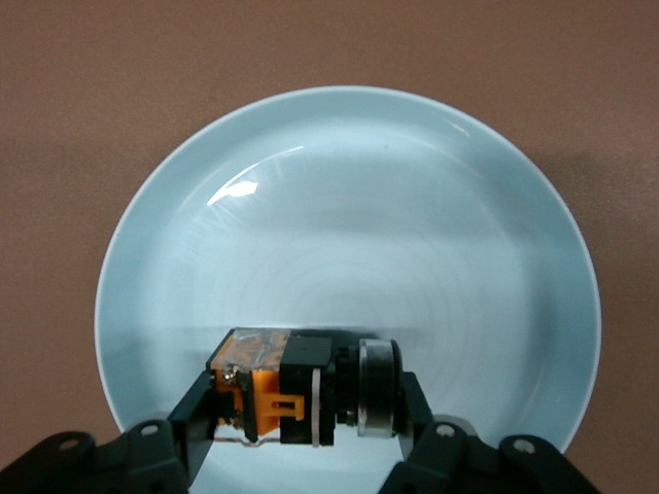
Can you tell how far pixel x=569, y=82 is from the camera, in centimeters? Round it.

about 15 cm

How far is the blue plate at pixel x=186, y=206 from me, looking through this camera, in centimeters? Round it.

about 15 cm

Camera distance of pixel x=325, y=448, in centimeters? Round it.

about 17 cm

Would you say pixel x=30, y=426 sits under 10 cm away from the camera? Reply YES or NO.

NO

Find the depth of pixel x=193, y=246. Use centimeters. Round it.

about 16 cm

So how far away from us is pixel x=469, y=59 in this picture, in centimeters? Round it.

about 15 cm

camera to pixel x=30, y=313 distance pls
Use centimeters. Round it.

about 17 cm

